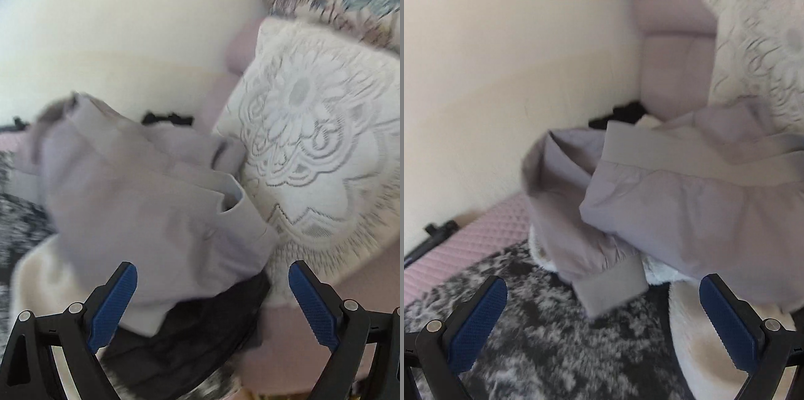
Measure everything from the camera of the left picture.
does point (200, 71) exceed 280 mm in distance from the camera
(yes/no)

Yes

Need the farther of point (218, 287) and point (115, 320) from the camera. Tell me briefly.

Of point (218, 287) and point (115, 320), the one sitting further away is point (218, 287).

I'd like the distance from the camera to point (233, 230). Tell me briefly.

The estimated depth of point (233, 230) from the camera is 261 mm.

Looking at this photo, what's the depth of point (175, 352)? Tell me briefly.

The estimated depth of point (175, 352) from the camera is 261 mm.

